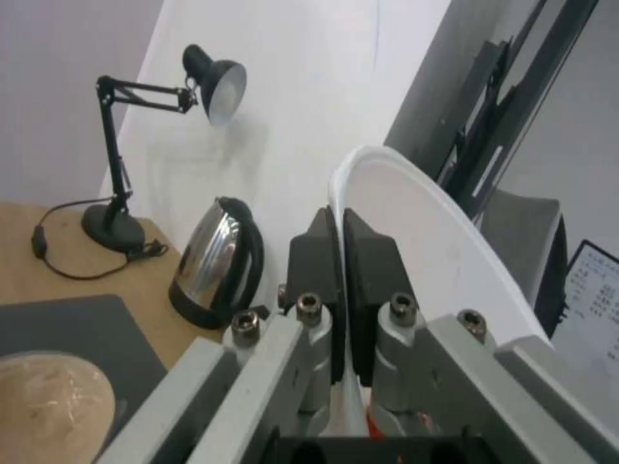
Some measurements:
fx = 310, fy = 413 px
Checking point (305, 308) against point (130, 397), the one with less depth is point (305, 308).
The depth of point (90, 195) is 1133 mm.
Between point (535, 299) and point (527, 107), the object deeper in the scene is point (535, 299).
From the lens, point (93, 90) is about 996 mm away.
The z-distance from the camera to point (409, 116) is 745 mm.
